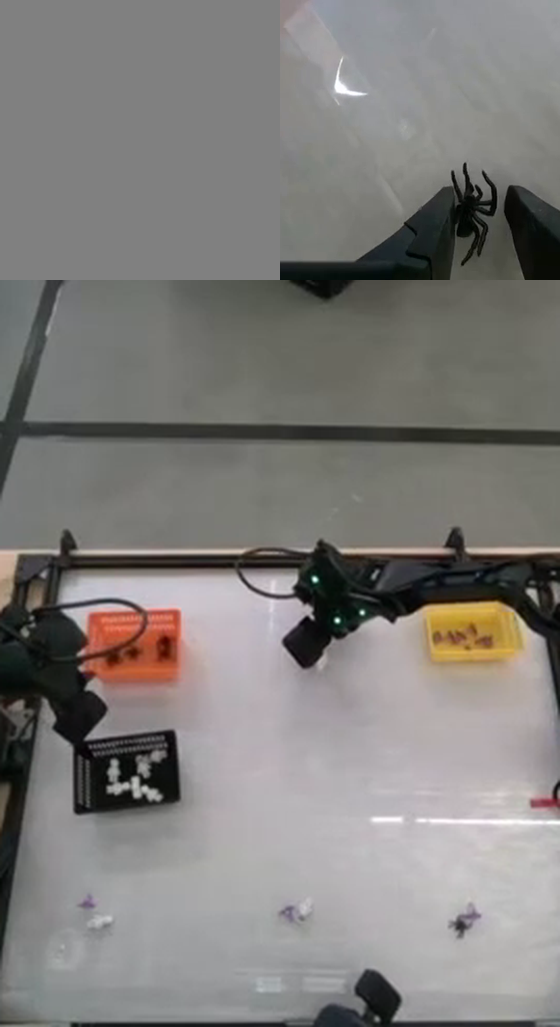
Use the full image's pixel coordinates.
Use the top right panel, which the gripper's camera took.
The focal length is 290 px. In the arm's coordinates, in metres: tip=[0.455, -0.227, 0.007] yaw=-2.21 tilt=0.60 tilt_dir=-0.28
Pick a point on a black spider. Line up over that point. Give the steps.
Black spider: at (473, 206)
Spot straight below the gripper: (488, 205)
Error right in the image ≈ -0.004 m
Error up in the image ≈ -0.001 m
Image right, in the arm's axes = (cos(yaw), sin(yaw)) = (cos(-2.21), sin(-2.21)) = (-0.597, -0.803)
Image up, in the arm's axes = (-sin(yaw), cos(yaw)) = (0.803, -0.597)
Move = error right * image right + error up * image up = -0.004 * (-0.597, -0.803) + (-0.001) * (0.803, -0.597) = (0.002, 0.004) m
Target = tip + move = (0.455, -0.227) + (0.002, 0.004) = (0.457, -0.223) m
Distance to move = sqrt(0.002^2 + 0.004^2) = 0.004 m
Lined up before the move (within 0.02 m)? 0.004 < 0.02, so yes
